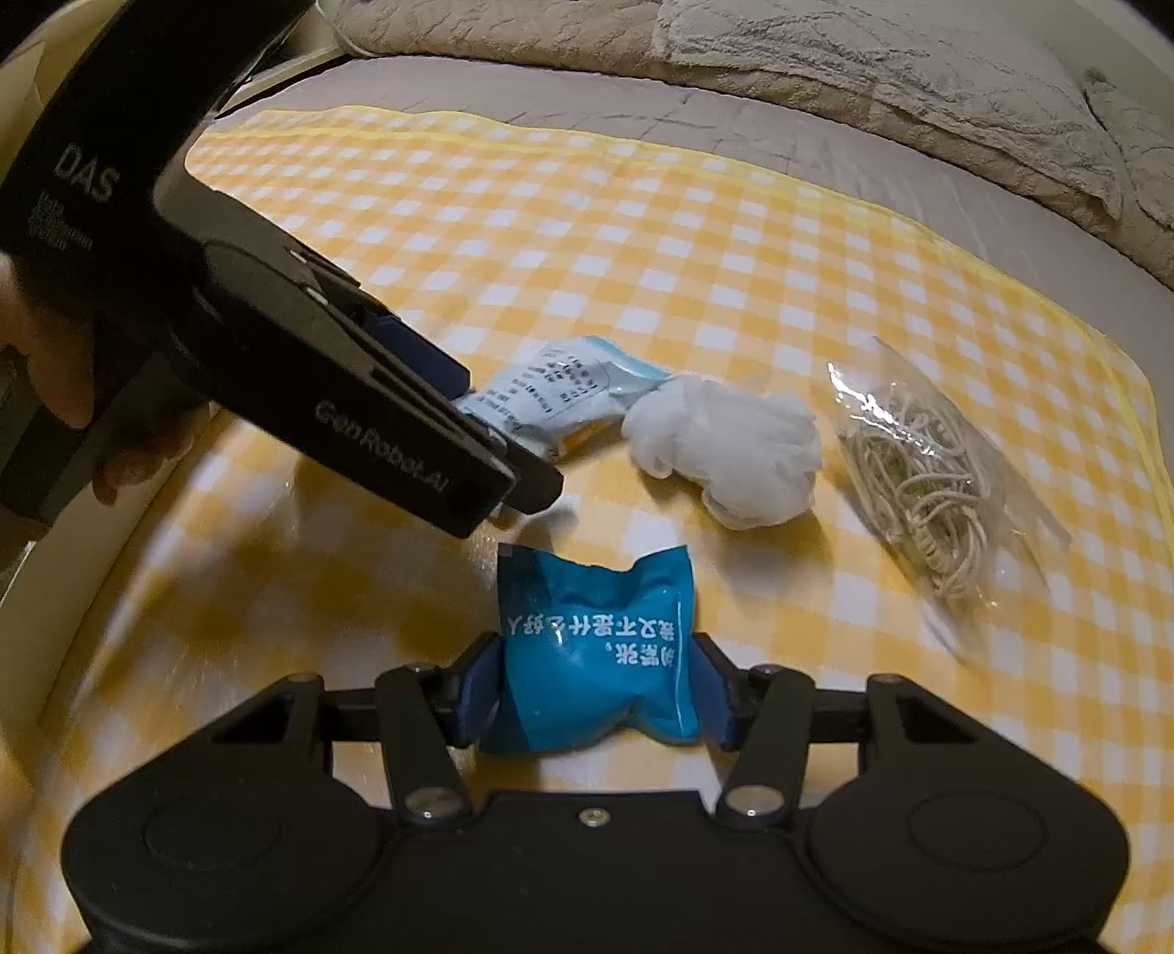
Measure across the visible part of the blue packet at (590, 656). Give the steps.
Real size: about 4.7 cm
Edge pixels: (590, 565), (590, 745)
Size in pixels = 745 - 565 = 180 px
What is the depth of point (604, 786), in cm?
14.3
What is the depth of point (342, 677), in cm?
15.8
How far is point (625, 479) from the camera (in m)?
0.21
